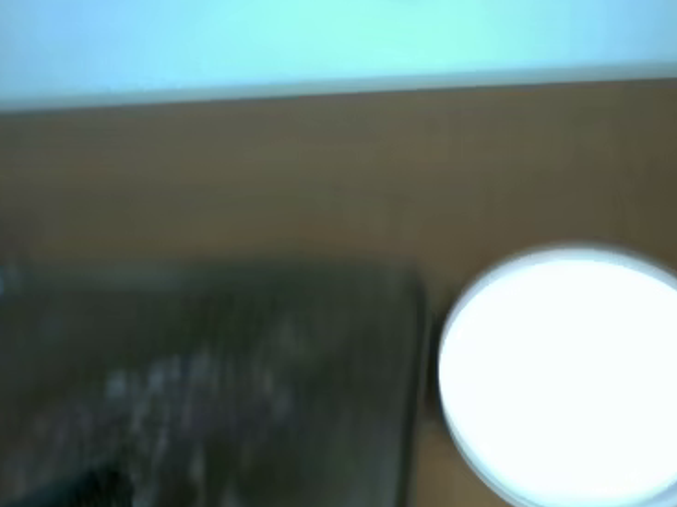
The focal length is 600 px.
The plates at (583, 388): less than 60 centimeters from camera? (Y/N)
Y
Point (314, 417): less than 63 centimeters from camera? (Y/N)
Y
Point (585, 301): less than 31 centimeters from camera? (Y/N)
N
